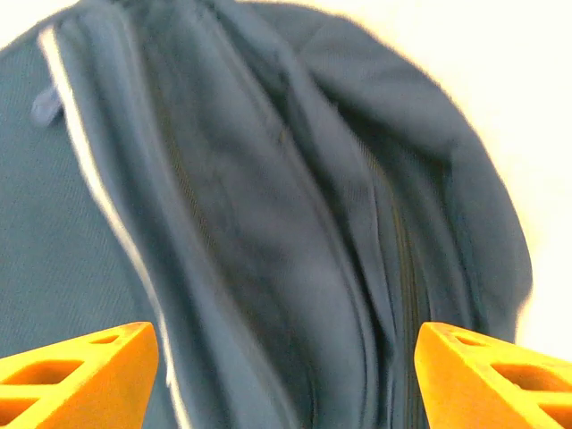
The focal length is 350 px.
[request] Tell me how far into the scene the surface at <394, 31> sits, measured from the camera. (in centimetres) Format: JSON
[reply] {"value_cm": 17.8}
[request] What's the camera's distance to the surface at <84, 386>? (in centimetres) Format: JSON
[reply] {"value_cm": 6.3}
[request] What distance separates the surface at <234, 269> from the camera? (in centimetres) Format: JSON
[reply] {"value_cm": 13.6}
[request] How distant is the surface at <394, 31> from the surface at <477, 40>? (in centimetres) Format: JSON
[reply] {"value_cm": 4.0}
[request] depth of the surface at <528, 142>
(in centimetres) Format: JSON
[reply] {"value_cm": 14.6}
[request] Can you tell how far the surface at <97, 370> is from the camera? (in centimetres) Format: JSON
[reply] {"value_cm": 6.7}
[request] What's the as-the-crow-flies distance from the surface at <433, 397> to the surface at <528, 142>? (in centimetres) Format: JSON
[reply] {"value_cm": 11.8}
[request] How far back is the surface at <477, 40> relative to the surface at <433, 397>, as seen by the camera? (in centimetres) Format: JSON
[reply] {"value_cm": 7.5}
